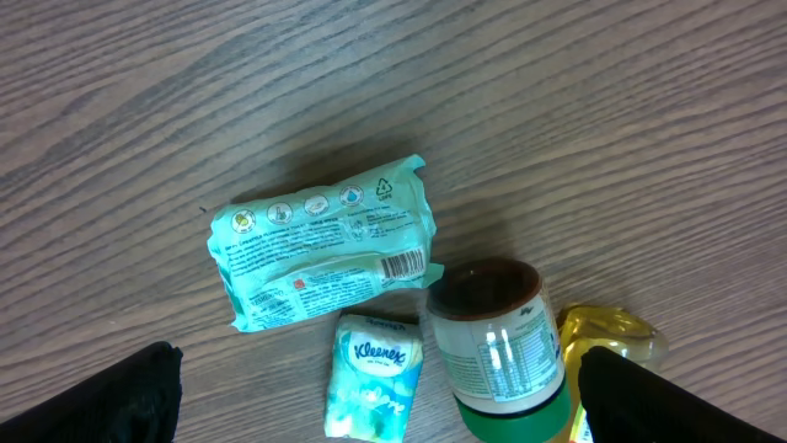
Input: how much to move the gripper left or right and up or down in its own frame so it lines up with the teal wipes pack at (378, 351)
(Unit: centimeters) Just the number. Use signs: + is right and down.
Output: (-1, 9)
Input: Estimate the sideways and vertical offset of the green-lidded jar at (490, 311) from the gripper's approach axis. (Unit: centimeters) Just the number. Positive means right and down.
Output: (5, 5)
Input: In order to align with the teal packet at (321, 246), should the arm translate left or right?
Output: left
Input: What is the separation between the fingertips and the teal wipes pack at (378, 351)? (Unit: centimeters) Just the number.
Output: 14
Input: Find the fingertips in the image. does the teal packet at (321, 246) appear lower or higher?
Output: higher
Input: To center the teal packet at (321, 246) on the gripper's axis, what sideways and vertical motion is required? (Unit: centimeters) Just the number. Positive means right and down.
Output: (-4, 3)
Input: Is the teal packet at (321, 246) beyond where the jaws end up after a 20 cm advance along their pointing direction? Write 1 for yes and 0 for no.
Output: 0
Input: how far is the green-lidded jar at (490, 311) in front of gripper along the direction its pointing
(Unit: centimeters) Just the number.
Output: 9
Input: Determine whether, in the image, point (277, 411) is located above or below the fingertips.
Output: below
